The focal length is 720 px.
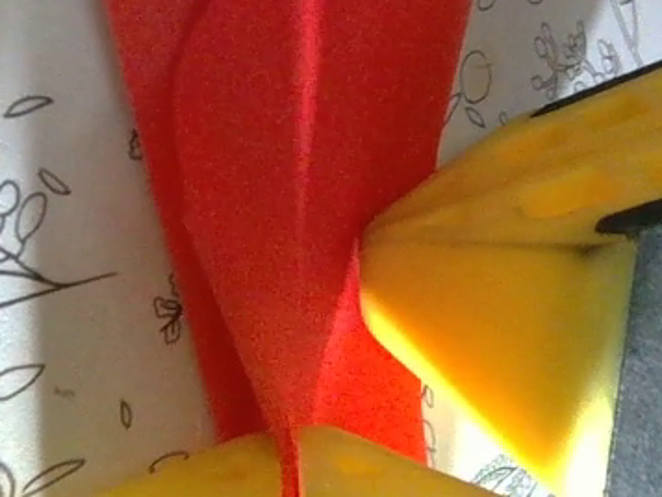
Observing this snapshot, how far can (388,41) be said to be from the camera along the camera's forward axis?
10.1cm

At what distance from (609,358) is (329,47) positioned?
1.95 inches

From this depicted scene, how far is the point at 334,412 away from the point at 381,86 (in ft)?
0.15

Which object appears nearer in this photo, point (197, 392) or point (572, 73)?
point (197, 392)

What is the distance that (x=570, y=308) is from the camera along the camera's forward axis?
0.08 m

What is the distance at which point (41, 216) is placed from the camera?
70mm

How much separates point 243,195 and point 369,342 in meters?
0.03

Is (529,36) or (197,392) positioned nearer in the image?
(197,392)

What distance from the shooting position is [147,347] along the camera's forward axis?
8.2 centimetres

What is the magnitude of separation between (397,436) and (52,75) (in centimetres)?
7.5

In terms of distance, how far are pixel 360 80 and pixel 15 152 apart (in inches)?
1.88

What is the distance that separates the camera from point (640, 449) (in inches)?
3.25

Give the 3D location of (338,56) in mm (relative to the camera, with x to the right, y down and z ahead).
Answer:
(1, -25, 94)

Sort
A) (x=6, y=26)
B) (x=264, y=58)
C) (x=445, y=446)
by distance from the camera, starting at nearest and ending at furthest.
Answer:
(x=6, y=26), (x=264, y=58), (x=445, y=446)

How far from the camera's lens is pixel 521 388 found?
0.283 feet

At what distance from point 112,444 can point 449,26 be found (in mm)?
77

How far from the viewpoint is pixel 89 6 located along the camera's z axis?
0.07 metres

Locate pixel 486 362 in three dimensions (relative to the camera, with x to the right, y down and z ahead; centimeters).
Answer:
(1.8, 1.3, 8.9)

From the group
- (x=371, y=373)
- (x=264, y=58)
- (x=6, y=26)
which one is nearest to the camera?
(x=6, y=26)

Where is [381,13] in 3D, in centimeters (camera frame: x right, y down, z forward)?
(0.7, -3.3, 9.9)

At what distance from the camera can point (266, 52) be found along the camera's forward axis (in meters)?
0.09

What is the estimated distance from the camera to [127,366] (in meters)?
0.08
